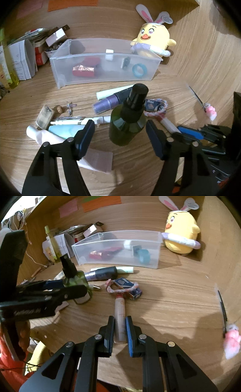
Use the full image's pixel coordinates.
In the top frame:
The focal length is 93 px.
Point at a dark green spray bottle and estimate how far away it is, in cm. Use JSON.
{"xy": [128, 126], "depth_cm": 8.9}
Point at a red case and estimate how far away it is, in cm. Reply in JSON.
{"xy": [84, 72], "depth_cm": 18.1}
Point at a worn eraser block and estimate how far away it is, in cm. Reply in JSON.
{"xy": [45, 117], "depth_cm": 11.3}
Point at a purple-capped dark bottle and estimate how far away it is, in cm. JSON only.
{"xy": [108, 102], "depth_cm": 15.5}
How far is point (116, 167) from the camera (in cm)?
10.0
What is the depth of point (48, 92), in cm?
16.7
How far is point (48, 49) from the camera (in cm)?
21.3
